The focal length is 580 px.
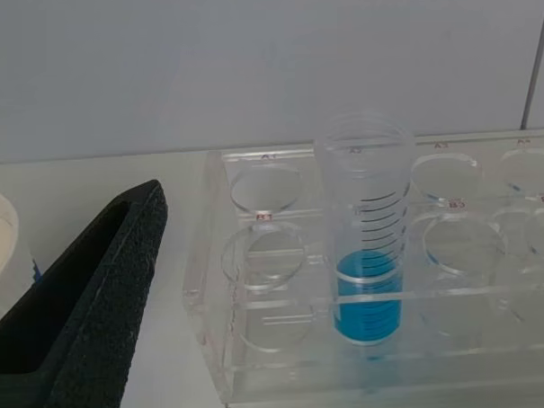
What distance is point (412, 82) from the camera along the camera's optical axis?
340 mm

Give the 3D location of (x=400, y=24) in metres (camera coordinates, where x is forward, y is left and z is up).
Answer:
(0.314, -0.072, 0.099)

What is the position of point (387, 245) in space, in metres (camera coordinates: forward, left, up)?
(0.199, -0.041, -0.015)

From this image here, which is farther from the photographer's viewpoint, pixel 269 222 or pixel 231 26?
pixel 231 26

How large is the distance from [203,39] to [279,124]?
0.232ft

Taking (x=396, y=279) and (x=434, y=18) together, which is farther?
(x=434, y=18)

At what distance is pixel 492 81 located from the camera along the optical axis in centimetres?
33.7

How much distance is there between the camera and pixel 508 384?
245mm

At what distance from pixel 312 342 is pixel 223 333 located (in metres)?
0.039

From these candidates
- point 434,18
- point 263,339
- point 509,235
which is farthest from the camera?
point 434,18

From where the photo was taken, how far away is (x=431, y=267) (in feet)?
0.778

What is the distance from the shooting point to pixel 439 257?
0.242 metres

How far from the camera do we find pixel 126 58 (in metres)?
0.338

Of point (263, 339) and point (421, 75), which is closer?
point (263, 339)

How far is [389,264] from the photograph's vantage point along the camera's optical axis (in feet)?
0.677

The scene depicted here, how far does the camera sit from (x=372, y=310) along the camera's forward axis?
21.8 cm

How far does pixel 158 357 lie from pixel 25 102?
17.8 centimetres

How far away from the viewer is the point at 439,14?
308 millimetres

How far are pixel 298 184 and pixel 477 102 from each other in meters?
0.163

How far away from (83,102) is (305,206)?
18.4 cm

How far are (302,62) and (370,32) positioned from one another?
4.2 centimetres

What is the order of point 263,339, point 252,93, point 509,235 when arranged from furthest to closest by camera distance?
point 252,93 → point 263,339 → point 509,235

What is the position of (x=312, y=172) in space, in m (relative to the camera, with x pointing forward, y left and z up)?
(0.250, -0.018, 0.014)
